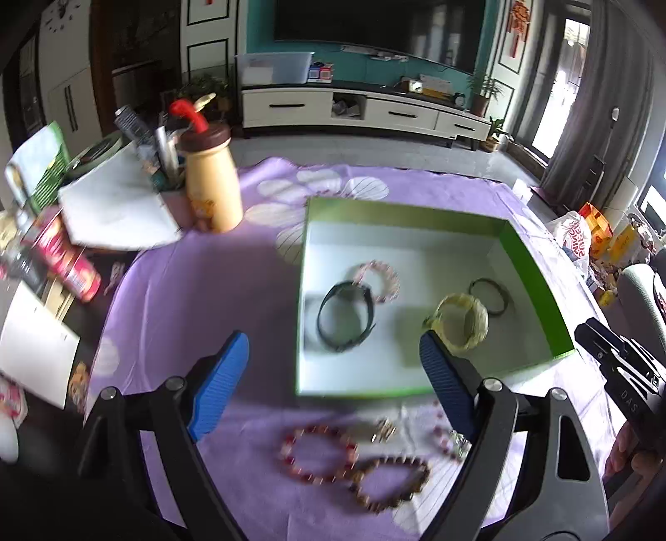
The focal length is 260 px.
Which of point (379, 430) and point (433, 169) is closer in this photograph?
point (379, 430)

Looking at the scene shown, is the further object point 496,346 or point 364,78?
point 364,78

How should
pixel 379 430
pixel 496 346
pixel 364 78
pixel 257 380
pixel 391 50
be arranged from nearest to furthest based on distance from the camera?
pixel 379 430 → pixel 257 380 → pixel 496 346 → pixel 391 50 → pixel 364 78

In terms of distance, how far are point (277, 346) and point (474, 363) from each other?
20.8 centimetres

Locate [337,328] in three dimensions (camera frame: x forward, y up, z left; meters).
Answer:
(0.248, -0.064, -0.005)

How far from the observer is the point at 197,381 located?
0.236 ft

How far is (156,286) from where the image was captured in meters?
0.256

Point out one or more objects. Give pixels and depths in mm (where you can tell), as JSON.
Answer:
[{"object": "pink bead bracelet", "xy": [379, 277]}, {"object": "green box", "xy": [537, 271], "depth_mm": 236}, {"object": "red bead bracelet", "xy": [319, 452]}, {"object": "cream watch", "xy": [462, 318], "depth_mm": 266}, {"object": "black watch", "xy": [344, 316], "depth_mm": 257}, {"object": "purple cloth", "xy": [200, 291], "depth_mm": 260}]

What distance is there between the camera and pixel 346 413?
0.194 metres

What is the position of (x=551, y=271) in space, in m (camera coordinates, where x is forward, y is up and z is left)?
(0.343, -0.015, -0.402)

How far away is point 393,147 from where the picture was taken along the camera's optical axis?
1.690 metres

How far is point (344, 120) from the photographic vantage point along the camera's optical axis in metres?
1.604

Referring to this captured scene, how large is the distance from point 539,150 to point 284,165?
10.228 ft

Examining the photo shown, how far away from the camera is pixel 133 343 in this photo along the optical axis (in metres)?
0.204

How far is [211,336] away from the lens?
228mm

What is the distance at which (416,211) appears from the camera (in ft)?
0.941

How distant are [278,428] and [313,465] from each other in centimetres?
4.4

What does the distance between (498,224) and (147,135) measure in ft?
1.748
